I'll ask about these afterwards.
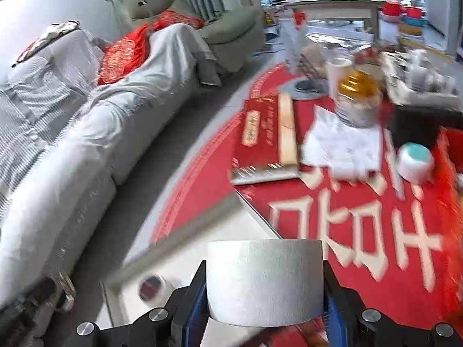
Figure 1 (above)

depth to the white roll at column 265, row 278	3.1 inches
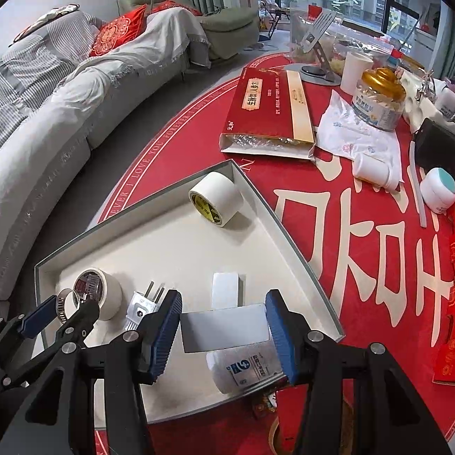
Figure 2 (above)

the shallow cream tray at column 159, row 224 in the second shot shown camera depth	9.3 inches
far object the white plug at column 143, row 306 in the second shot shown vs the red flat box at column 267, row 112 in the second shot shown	the red flat box
